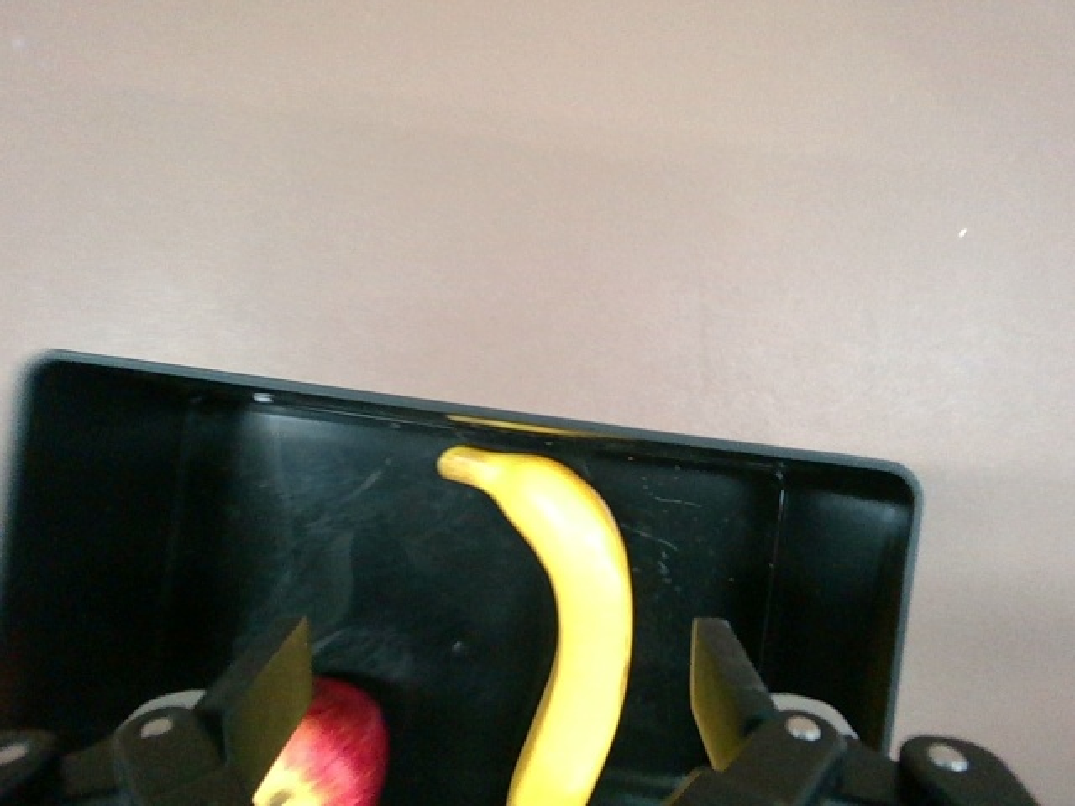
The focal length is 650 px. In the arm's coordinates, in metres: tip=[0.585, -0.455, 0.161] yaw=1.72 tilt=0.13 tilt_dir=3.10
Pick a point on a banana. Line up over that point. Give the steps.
Banana: at (558, 512)
Where the gripper would land: (515, 549)
Error right in the picture ≈ 0.020 m
Error up in the picture ≈ 0.021 m
Picture right, in the arm's axes = (cos(yaw), sin(yaw)) = (cos(1.72), sin(1.72)) = (-0.149, 0.989)
Picture up, in the arm's axes = (-sin(yaw), cos(yaw)) = (-0.989, -0.149)
Move = error right × picture right + error up × picture up = 0.020 × (-0.149, 0.989) + 0.021 × (-0.989, -0.149) = (-0.024, 0.017) m
Target = tip + move = (0.585, -0.455) + (-0.024, 0.017) = (0.561, -0.438) m
Length of the move = √((-0.024)² + 0.017²) = 0.029 m
Already lined up (within 0.02 m)? 0.029 ≥ 0.02, so no
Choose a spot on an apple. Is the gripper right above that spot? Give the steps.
Apple: at (333, 759)
Where the gripper would land: (515, 549)
Error right in the picture ≈ -0.074 m
Error up in the picture ≈ -0.074 m
Picture right, in the arm's axes = (cos(yaw), sin(yaw)) = (cos(1.72), sin(1.72)) = (-0.149, 0.989)
Picture up, in the arm's axes = (-sin(yaw), cos(yaw)) = (-0.989, -0.149)
Move = error right × picture right + error up × picture up = -0.074 × (-0.149, 0.989) + (-0.074) × (-0.989, -0.149) = (0.084, -0.062) m
Target = tip + move = (0.585, -0.455) + (0.084, -0.062) = (0.669, -0.517) m
Length of the move = √(0.084² + (-0.062)²) = 0.104 m
Lined up (within 0.02 m)? 0.104 ≥ 0.02, so no
